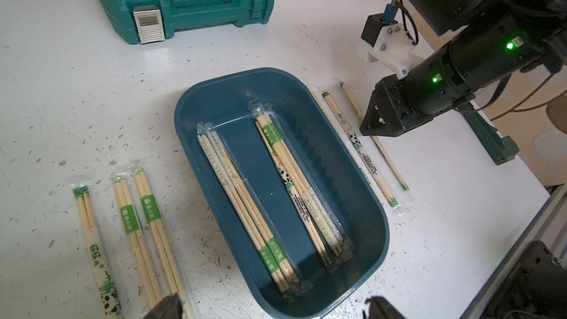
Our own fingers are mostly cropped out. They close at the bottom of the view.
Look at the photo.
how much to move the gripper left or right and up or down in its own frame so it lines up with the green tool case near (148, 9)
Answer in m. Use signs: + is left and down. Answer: (0.158, -0.141)
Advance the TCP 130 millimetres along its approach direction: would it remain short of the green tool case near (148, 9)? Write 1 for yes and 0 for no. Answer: 1
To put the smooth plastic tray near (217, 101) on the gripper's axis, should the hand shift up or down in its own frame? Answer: up
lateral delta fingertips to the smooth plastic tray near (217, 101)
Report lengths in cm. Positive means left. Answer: 6.8
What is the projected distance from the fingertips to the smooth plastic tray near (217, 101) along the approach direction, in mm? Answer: 211
